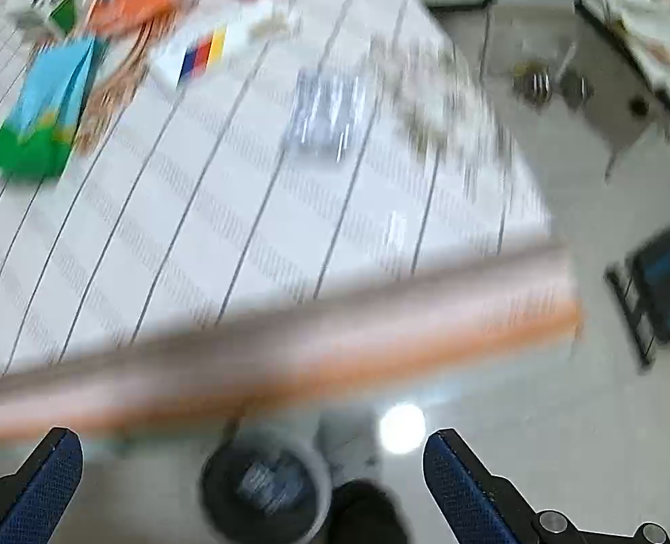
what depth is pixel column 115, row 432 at approx. 9.9 inches
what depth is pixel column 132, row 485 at approx. 33.8 inches
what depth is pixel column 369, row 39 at approx. 13.7 inches
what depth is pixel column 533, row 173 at approx. 44.5 inches
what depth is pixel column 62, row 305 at approx. 11.1 inches
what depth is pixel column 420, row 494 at approx. 33.8 inches
